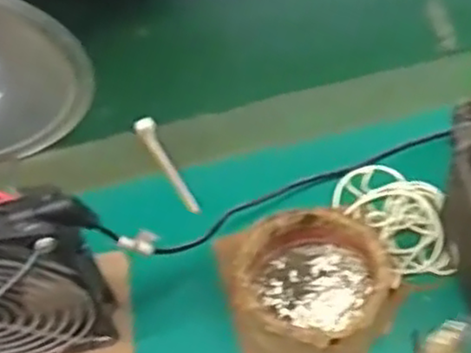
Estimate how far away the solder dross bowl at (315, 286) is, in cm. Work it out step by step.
Edge pixels: (230, 278), (399, 278)
Physical size ≈ 9.5 cm
Size in the image = 399 - 230 = 169 px
Focal length ≈ 700 px
Distance from the camera = focal length * physical size / size in the image = 700 * 9.5 / 169 = 39.3 cm
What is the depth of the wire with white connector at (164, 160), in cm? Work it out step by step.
Edge pixels: (140, 118), (192, 214)
Physical size ≈ 7.1 cm
Size in the image = sqrt((192 - 140)^2 + (214 - 118)^2) = 109 px
Distance from the camera = focal length * physical size / size in the image = 700 * 7.1 / 109 = 45.6 cm
